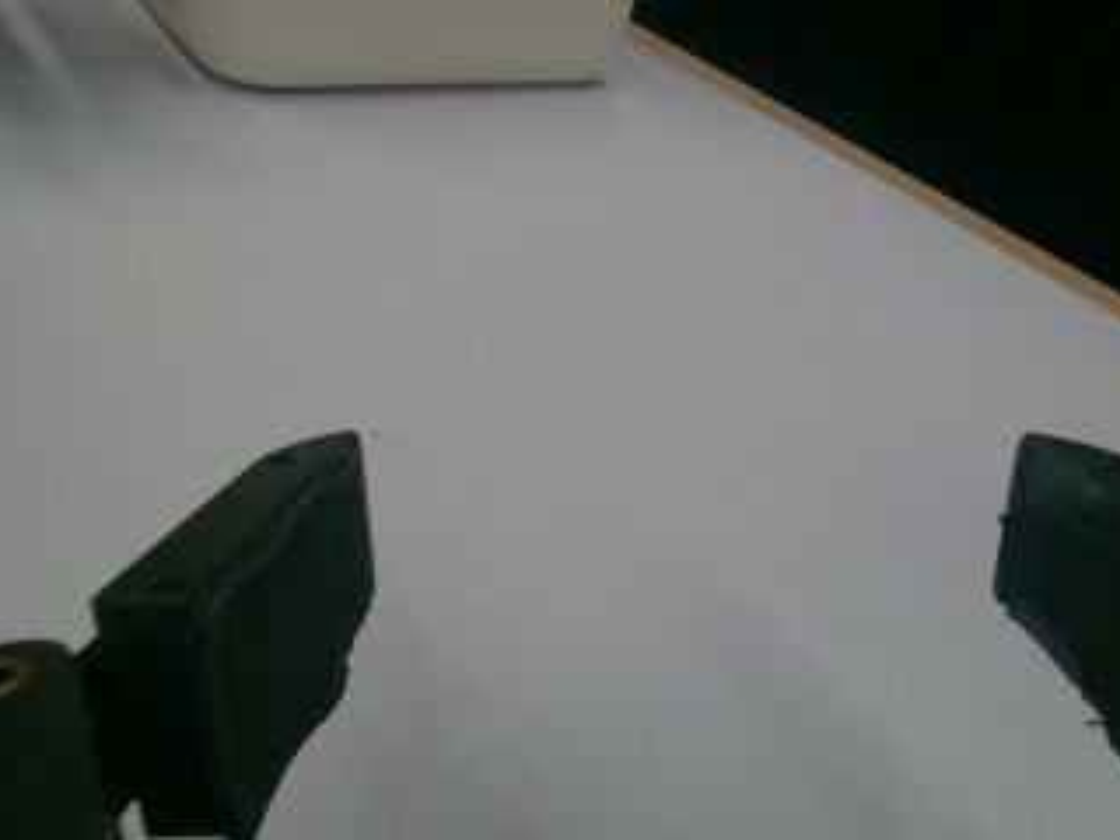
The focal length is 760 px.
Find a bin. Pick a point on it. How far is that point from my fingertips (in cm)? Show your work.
Where the fingertips would meet: pixel (678, 478), depth ≈ 11.2 cm
Bin: pixel (404, 36), depth ≈ 36.6 cm
Forward = object depth − fingertip depth = 36.6 − 11.2 = 25.4 cm
Right of the fingertips ≈ -11.2 cm
Down from the fingertips ≈ -19.5 cm
Straight-line distance = √(forward² + right² + down²) = √(25.4² + (-11.2)² + (-19.5)²) = 33.9 cm
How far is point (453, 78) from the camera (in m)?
0.40
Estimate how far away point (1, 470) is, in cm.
17.1
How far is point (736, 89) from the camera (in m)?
0.59
